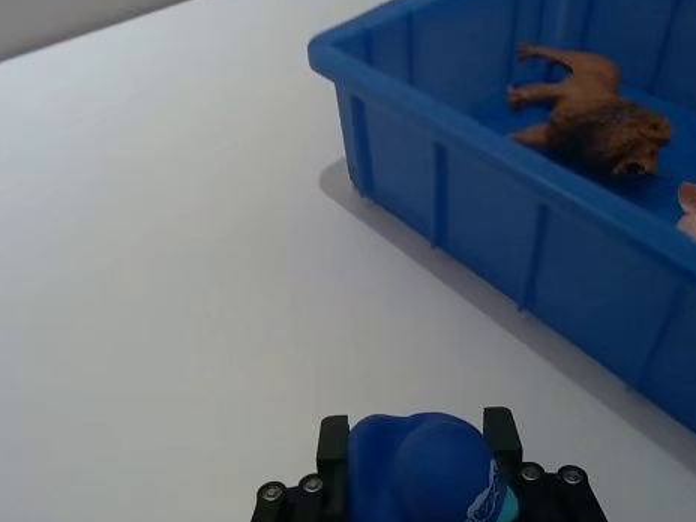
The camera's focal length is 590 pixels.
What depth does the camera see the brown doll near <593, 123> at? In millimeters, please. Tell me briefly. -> In camera coordinates, the brown doll near <593, 123> has a depth of 242 mm.
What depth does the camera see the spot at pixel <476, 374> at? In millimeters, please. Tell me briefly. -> In camera coordinates, the spot at pixel <476, 374> has a depth of 204 mm.
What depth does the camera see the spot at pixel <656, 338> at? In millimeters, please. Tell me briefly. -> In camera coordinates, the spot at pixel <656, 338> has a depth of 167 mm.
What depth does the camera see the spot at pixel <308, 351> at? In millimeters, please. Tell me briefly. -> In camera coordinates, the spot at pixel <308, 351> has a depth of 218 mm.
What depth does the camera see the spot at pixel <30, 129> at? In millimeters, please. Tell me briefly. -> In camera coordinates, the spot at pixel <30, 129> has a depth of 340 mm.
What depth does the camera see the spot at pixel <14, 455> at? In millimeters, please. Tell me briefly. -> In camera coordinates, the spot at pixel <14, 455> has a depth of 202 mm.
